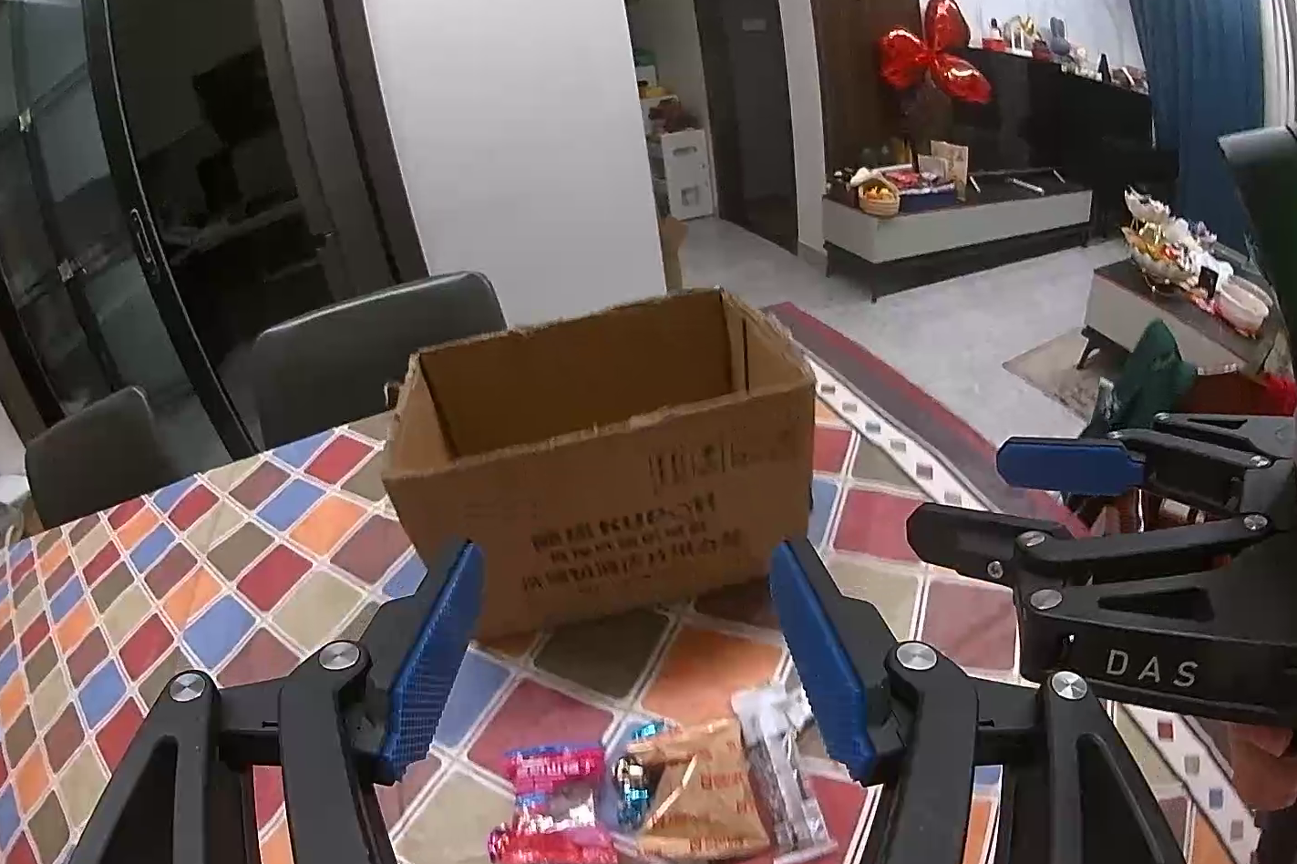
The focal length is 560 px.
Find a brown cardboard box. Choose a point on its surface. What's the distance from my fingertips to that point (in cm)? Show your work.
Where the fingertips would meet: at (625, 550), depth ≈ 13.1 cm
Brown cardboard box: at (625, 457), depth ≈ 27.2 cm
Forward = object depth − fingertip depth = 27.2 − 13.1 = 14.1 cm
Right of the fingertips ≈ 0.0 cm
Down from the fingertips ≈ -0.9 cm
Total distance = √(forward² + right² + down²) = √(14.1² + 0.0² + (-0.9)²) = 14.1 cm
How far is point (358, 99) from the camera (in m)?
1.014
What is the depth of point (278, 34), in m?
1.021
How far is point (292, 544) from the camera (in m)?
0.445
